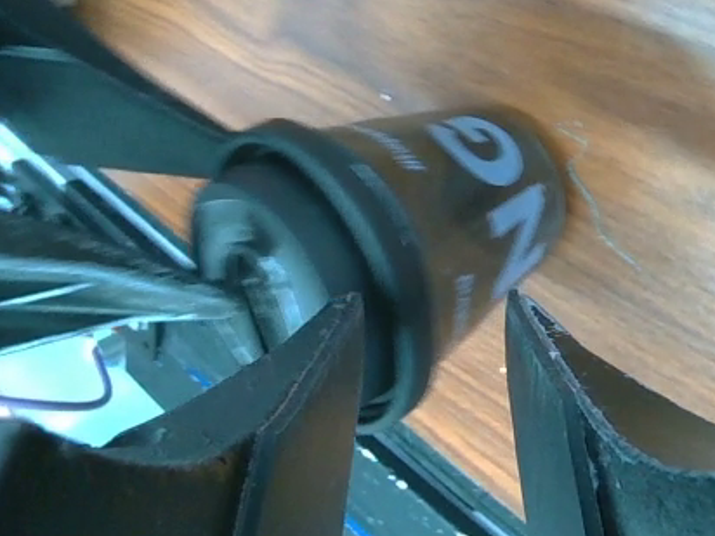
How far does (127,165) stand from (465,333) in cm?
11.6

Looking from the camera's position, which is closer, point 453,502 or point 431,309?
point 431,309

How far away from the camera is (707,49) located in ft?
0.587

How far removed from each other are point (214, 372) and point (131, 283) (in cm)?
29.2

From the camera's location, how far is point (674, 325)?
8.59 inches

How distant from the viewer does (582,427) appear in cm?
7.9

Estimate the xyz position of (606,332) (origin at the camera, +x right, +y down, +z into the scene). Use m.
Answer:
(0.089, 0.023, 0.238)

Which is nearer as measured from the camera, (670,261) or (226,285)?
(226,285)

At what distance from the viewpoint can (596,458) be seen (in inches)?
2.74

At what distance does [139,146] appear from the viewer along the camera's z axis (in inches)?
8.21

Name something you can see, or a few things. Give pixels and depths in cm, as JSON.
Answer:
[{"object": "blurred cup", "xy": [459, 215], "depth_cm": 17.6}]

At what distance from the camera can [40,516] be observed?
3.9 cm

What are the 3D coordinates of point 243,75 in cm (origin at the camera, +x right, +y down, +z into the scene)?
(-5.5, -9.3, 33.4)

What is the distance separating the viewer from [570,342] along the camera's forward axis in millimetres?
113

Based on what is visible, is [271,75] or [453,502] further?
[453,502]

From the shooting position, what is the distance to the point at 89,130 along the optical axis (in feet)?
0.673

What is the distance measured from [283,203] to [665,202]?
122mm

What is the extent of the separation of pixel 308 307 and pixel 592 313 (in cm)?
12.1
